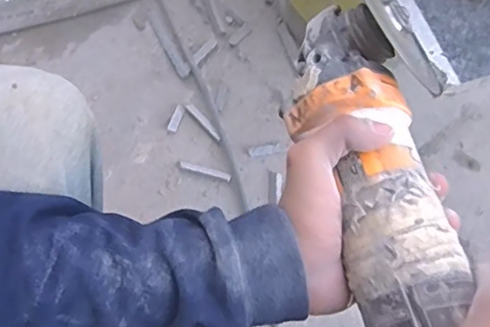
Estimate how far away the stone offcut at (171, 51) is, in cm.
74.7
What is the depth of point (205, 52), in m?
0.74
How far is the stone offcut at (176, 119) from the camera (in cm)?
71.1
